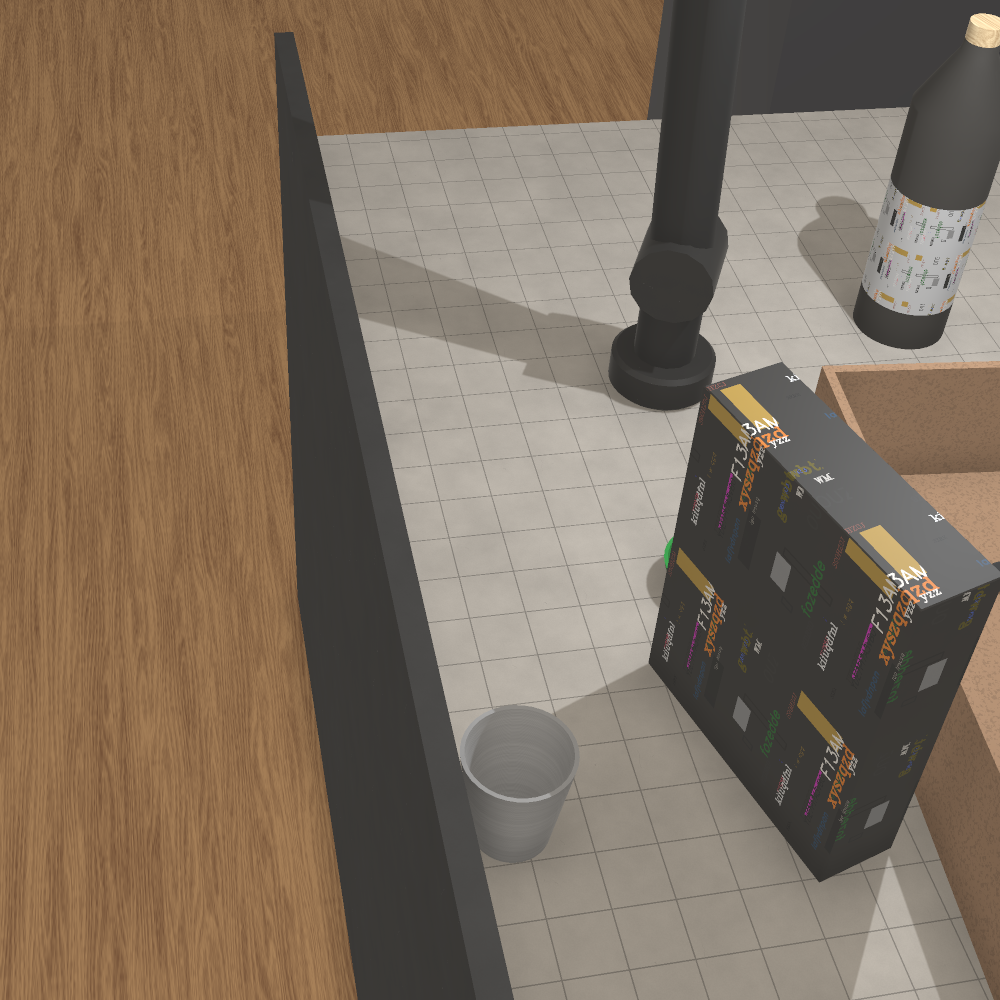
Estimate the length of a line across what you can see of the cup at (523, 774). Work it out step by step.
True size ≈ 9.9 cm
Endpoints: (508, 706), (541, 851)
Size in the image = sqrt((541 - 508)^2 + (851 - 706)^2) = 149 px
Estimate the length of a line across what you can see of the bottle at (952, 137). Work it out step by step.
True size ≈ 31.5 cm
Endpoints: (895, 347), (987, 14)
Size in the image = sqrt((987 - 895)^2 + (347 - 14)^2) = 345 px
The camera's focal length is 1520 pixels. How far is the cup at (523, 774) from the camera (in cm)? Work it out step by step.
Distance = focal length * true size / size in the image = 1520 * 9.9 / 149 = 101.0 cm
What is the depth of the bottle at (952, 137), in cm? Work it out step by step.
Distance = focal length * true size / size in the image = 1520 * 31.5 / 345 = 138.8 cm
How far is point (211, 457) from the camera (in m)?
2.379
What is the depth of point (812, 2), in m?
2.431
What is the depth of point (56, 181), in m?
2.917
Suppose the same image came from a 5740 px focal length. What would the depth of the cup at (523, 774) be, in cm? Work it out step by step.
Distance = focal length * true size / size in the image = 5740 * 9.9 / 149 = 381.4 cm
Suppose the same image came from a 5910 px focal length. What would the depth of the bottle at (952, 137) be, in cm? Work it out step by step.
Distance = focal length * true size / size in the image = 5910 * 31.5 / 345 = 539.6 cm
